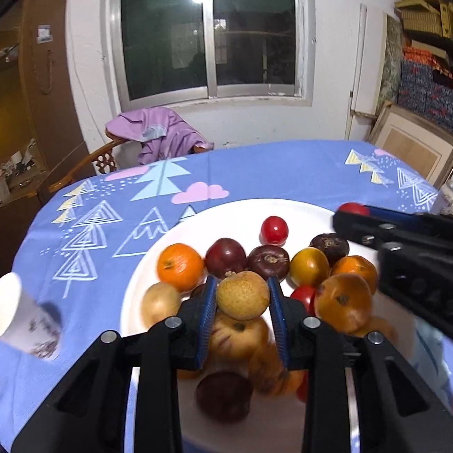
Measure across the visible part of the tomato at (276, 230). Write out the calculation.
True span: about 3.0 cm
Edge pixels: (261, 228), (288, 232)
Apparent span = sqrt((288 - 261)^2 + (232 - 228)^2) = 27 px
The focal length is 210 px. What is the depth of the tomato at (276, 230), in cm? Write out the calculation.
Depth = focal length * true span / apparent span = 210 * 3.0 / 27 = 23.3 cm
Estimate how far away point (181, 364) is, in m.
0.063
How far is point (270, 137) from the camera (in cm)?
122.0
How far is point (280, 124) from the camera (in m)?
1.173
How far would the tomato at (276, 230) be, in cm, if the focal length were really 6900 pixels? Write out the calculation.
Depth = focal length * true span / apparent span = 6900 * 3.0 / 27 = 766.7 cm
